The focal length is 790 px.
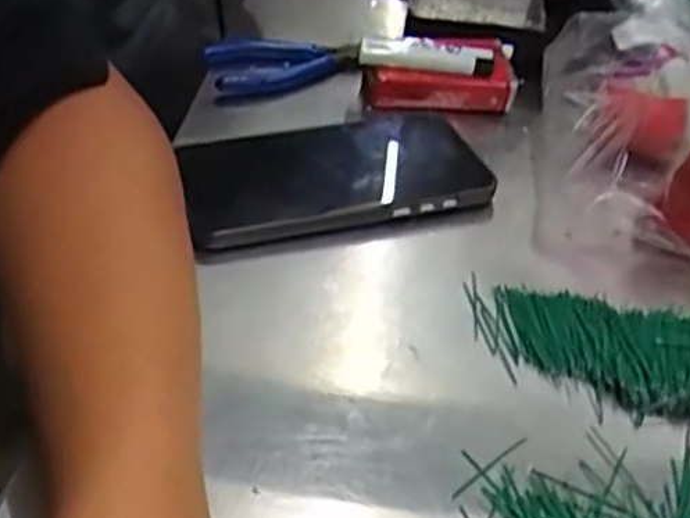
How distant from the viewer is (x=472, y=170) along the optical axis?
432 millimetres

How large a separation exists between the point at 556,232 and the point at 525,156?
0.058m

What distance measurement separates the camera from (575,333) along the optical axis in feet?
1.171

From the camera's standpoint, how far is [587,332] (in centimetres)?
35.7

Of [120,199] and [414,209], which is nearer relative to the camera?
[120,199]

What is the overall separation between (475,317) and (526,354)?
29 millimetres

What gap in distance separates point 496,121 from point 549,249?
108mm

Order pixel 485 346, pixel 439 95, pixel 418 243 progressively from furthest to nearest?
pixel 439 95 → pixel 418 243 → pixel 485 346

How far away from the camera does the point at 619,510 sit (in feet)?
0.963

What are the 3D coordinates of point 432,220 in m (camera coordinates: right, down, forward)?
(0.045, -0.020, 0.413)

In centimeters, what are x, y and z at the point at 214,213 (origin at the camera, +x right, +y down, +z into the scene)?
(-6.4, -2.2, 38.3)

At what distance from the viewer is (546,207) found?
423 mm

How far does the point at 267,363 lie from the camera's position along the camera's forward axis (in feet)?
1.399

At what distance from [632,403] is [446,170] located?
0.534 feet

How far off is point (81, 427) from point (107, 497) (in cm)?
3.1

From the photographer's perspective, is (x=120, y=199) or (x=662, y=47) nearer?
(x=120, y=199)

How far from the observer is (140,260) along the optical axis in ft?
0.883

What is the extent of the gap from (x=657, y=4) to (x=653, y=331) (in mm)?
254

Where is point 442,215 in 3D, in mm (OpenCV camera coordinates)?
(50, -22, 415)

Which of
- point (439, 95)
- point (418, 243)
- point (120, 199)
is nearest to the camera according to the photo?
point (120, 199)

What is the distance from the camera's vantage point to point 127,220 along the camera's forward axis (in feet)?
0.937

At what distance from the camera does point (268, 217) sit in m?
0.384
